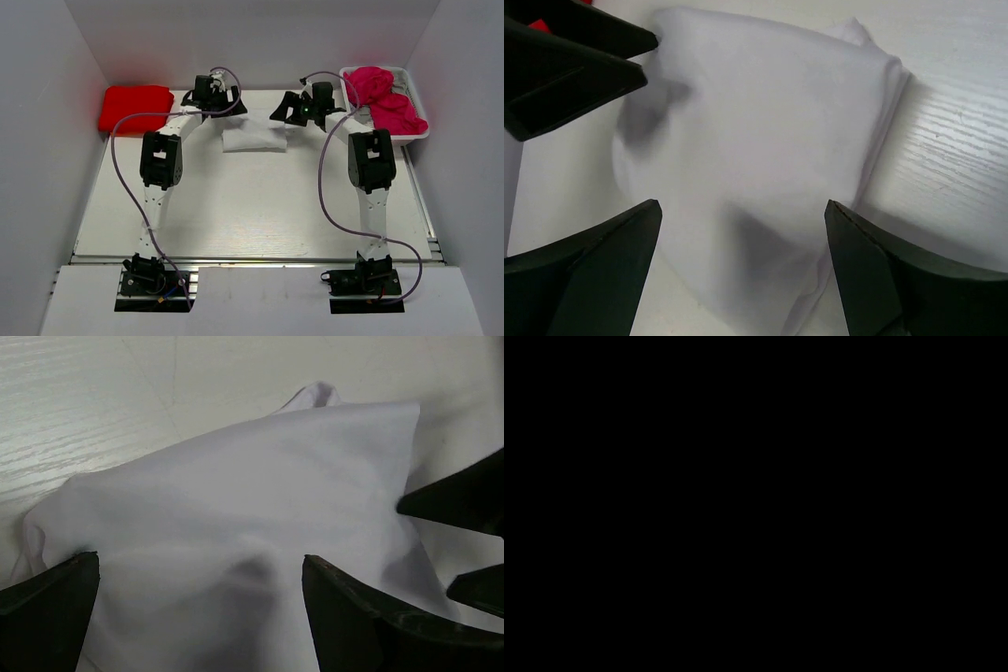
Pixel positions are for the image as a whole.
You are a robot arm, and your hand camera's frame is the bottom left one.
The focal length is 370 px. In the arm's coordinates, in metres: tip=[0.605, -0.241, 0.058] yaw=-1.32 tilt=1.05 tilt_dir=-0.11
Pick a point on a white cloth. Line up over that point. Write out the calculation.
White cloth: pixel (237, 547)
Where the gripper would land: (176, 560)
Error right in the picture ≈ 0.034 m
Error up in the picture ≈ 0.006 m
Picture right, in the arm's axes = (cos(yaw), sin(yaw)) = (cos(-1.32), sin(-1.32)) = (0.248, -0.969)
Picture up, in the arm's axes = (-sin(yaw), cos(yaw)) = (0.969, 0.248)
Move = error right × picture right + error up × picture up = 0.034 × (0.248, -0.969) + 0.006 × (0.969, 0.248) = (0.014, -0.031) m
Goal = tip + move = (0.605, -0.241) + (0.014, -0.031) = (0.619, -0.272) m
Distance to move = √(0.014² + (-0.031)²) = 0.034 m
Lined up before moving (within 0.02 m)? 0.034 ≥ 0.02, so no
